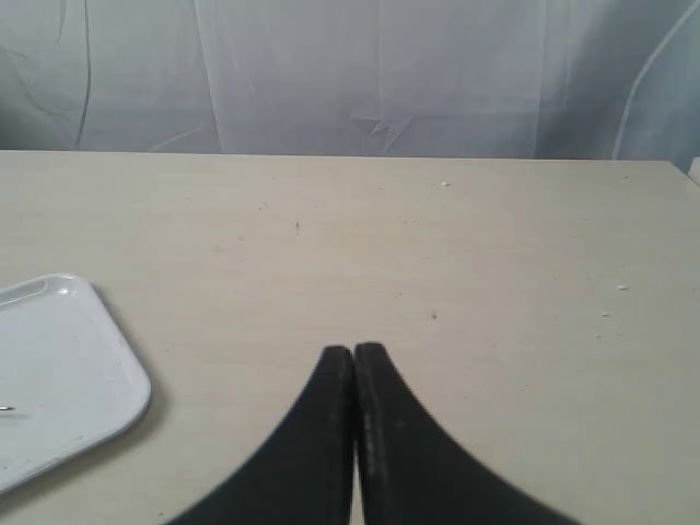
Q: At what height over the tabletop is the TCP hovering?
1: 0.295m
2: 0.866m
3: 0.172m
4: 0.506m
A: 3
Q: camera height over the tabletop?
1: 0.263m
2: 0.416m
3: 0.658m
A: 1
